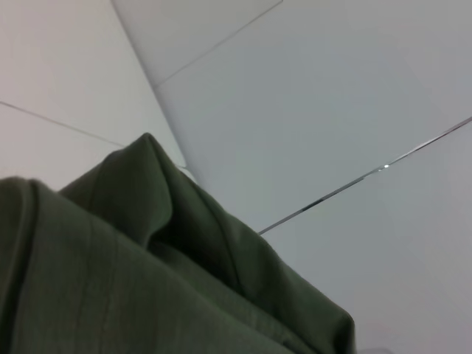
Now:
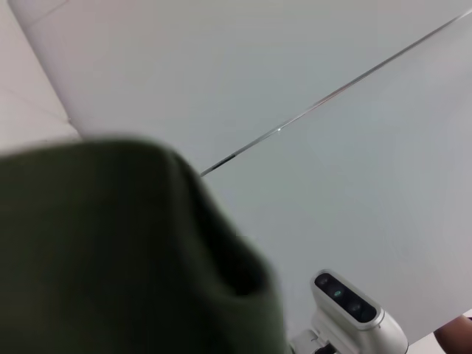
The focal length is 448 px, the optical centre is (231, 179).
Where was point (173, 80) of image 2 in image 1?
[271, 133]
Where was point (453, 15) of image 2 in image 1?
out of view
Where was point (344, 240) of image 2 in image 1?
[420, 283]
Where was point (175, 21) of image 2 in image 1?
[275, 83]
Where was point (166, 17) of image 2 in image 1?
[268, 80]
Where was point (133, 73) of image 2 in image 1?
[239, 127]
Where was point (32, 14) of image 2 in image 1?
[161, 77]
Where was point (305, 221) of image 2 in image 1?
[384, 263]
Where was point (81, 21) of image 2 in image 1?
[199, 83]
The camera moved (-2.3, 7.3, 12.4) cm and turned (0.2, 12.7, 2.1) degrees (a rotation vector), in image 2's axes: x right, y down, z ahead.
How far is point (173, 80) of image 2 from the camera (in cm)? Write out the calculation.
In image 1: (271, 133)
Lens distortion: small
Corrected for the turn = (271, 133) rotated by (-0.2, -12.7, -2.1) degrees = (170, 135)
Disparity in y = 135 - 80 = 55 px
Pixels from centre = 135 - 179 = -44 px
Depth = (focal length * move down - pixels from centre * move ahead) / disparity = (448 * 7.3 - (-44) * 12.4) / 55 = (3270.4 - (-545.6)) / 55 = 3816 / 55 = 69.4 cm
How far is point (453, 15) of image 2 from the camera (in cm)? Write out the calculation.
In image 1: out of view, so can't triangulate
Estimated depth ~ 67.3 cm
